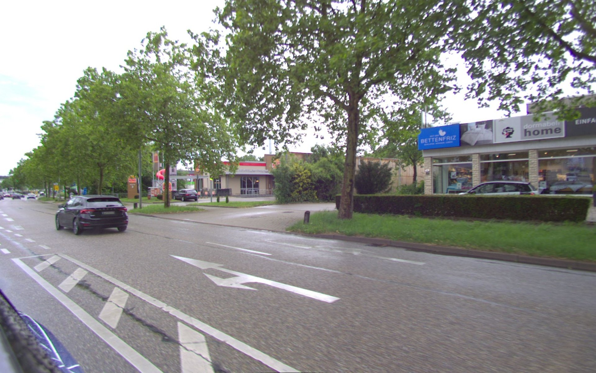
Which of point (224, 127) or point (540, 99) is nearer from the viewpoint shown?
point (540, 99)

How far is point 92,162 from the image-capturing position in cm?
3094

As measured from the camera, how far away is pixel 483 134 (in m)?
19.6

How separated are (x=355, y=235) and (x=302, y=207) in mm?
13114

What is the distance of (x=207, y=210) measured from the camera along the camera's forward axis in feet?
79.9

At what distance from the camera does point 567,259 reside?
641 cm

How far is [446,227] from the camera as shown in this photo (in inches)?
390

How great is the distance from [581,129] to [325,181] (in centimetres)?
1793

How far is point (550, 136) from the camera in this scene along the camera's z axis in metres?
17.4

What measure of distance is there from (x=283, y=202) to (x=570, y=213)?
19.0 metres

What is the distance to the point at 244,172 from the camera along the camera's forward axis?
48.0 meters

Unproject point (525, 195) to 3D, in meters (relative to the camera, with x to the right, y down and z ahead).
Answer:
(8.97, 0.37, 11.97)

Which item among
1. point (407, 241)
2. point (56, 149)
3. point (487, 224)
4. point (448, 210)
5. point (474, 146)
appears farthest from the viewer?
point (56, 149)

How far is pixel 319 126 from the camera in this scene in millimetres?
16726

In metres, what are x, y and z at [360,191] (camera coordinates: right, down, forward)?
(8.06, 0.69, 37.04)

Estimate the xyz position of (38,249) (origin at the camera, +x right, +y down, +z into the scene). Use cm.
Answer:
(-691, 170, 840)

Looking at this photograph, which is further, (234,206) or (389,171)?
(234,206)

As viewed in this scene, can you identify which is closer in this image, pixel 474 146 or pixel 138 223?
pixel 138 223

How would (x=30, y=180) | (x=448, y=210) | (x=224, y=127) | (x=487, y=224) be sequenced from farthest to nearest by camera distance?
1. (x=30, y=180)
2. (x=224, y=127)
3. (x=448, y=210)
4. (x=487, y=224)

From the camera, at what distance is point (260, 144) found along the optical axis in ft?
49.0

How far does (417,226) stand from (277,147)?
30.0 feet

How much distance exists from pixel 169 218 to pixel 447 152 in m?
18.9

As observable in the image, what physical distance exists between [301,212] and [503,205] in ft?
35.9
